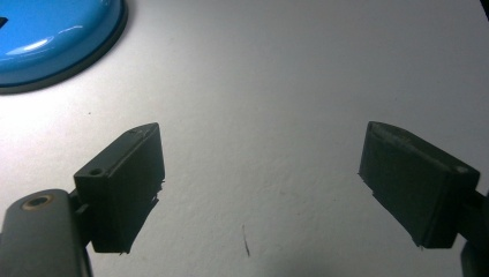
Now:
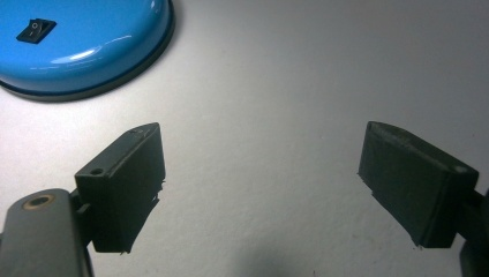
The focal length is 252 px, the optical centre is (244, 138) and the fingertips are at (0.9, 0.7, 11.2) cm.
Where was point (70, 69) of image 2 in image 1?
[24, 60]
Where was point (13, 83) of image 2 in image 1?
out of view
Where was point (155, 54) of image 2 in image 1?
[107, 44]
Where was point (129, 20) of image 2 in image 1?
[79, 12]
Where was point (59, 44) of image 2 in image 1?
[12, 36]
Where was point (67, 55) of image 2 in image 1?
[21, 46]
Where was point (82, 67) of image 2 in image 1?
[35, 58]
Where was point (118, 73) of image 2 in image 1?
[72, 62]
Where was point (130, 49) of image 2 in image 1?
[82, 39]
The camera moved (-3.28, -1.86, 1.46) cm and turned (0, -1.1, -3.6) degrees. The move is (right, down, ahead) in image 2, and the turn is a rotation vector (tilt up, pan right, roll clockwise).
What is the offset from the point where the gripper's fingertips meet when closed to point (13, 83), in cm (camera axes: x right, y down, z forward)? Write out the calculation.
Match in image 1: out of view, so can't triangulate
Depth by eye ≈ 15.9 cm
Right of the camera = (x − centre x) × depth ÷ focal length = (13 − 244) × 15.9 ÷ 252 = -14.6 cm
Down from the camera = (y − centre y) × depth ÷ focal length = (83 − 138) × 15.9 ÷ 252 = -3.5 cm
Offset = (right, down, depth) − fingertips = (-14.6, -3.5, 15.9) − (0.9, 0.7, 11.2) = (-15.5, -4.2, 4.7) cm
Between the fingers? no
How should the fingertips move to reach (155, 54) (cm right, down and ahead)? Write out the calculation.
Match in image 1: (107, 44)
Lens distortion: small
Corrected for the turn = (107, 44) rotated by (0, 1.1, 3.6) degrees = (119, 37)
Shift in x = 119 − 155 = -36 px
Pixels from centre = 119 − 244 = -125 px
Depth = (focal length × move right − pixels from centre × move ahead) ÷ shift = (252 × (-3.28) − (-125) × 1.46) ÷ (-36) = (-826.56 − (-182.5)) ÷ (-36) = -644.06 ÷ (-36) = 17.9 cm
Right of the camera = (x − centre x) × depth ÷ focal length = (155 − 244) × 17.9 ÷ 252 = -6.3 cm
Down from the camera = (y − centre y) × depth ÷ focal length = (54 − 138) × 17.9 ÷ 252 = -6.0 cm
Offset = (right, down, depth) − fingertips = (-6.3, -6.0, 17.9) − (0.9, 0.7, 11.2) = (-7.2, -6.7, 6.7) cm
Between the fingers? no
